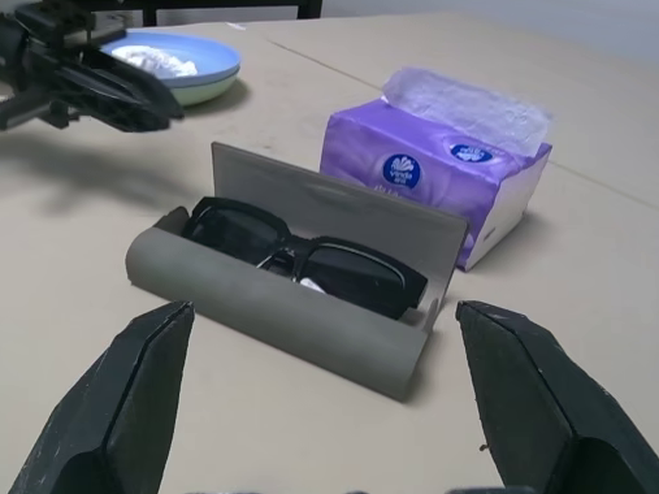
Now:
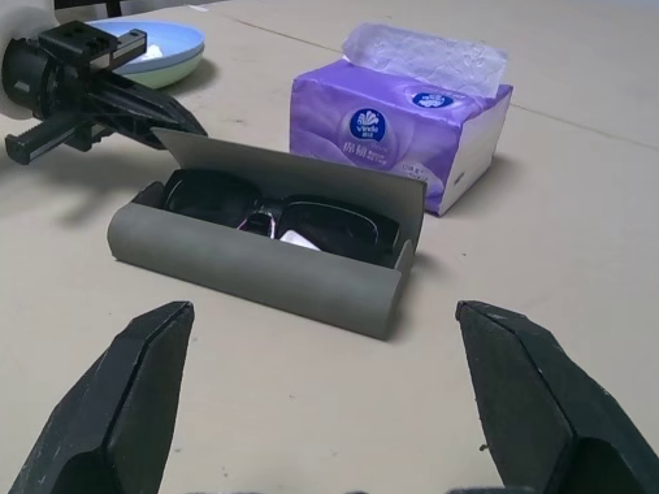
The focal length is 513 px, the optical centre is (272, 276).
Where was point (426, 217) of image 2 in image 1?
[455, 273]
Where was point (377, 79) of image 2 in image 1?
[415, 125]
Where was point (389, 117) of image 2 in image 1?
[424, 166]
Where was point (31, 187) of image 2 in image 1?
[53, 196]
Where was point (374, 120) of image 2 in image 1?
[409, 166]
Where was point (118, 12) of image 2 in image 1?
[154, 21]
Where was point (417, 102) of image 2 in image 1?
[455, 153]
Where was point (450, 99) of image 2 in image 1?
[489, 154]
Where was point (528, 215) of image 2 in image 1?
[556, 278]
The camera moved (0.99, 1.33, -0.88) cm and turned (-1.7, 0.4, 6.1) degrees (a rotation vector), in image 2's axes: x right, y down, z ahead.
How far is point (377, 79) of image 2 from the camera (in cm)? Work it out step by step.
In image 1: (415, 125)
Lens distortion: small
Corrected for the turn = (415, 125) rotated by (1.7, -0.4, -6.1) degrees = (395, 94)
Shift in x = 395 − 377 = 18 px
Pixels from centre = 395 − 272 = 123 px
Depth = (focal length × move right − pixels from centre × move ahead) ÷ shift = (513 × 0.99 − 123 × (-0.88)) ÷ 18 = (507.87 − (-108.24)) ÷ 18 = 616.11 ÷ 18 = 34.2 cm
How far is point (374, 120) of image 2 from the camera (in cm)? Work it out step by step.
In image 1: (409, 166)
Lens distortion: small
Corrected for the turn = (409, 166) rotated by (1.7, -0.4, -6.1) degrees = (393, 136)
Shift in x = 393 − 374 = 19 px
Pixels from centre = 393 − 272 = 121 px
Depth = (focal length × move right − pixels from centre × move ahead) ÷ shift = (513 × 0.99 − 121 × (-0.88)) ÷ 19 = (507.87 − (-106.48)) ÷ 19 = 614.35 ÷ 19 = 32.3 cm
